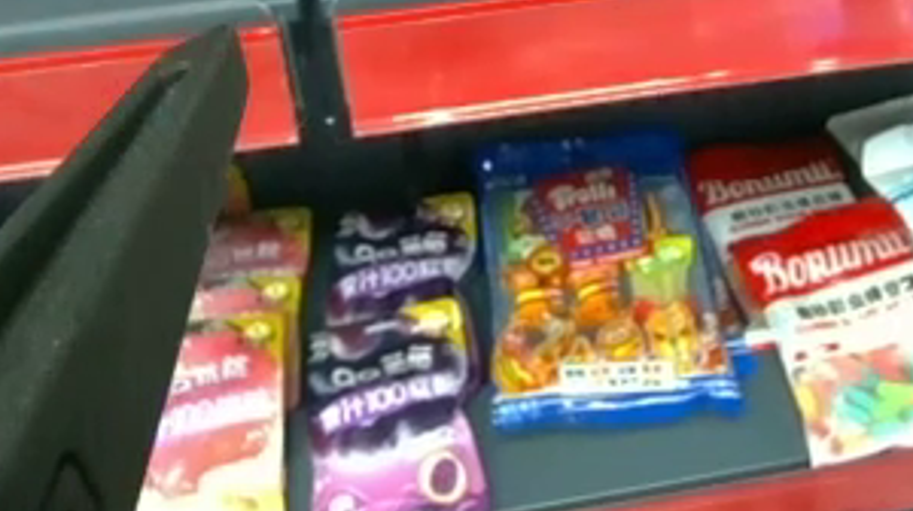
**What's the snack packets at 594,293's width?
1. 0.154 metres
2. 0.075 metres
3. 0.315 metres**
1

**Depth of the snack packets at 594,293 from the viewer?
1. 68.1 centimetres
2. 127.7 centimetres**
1

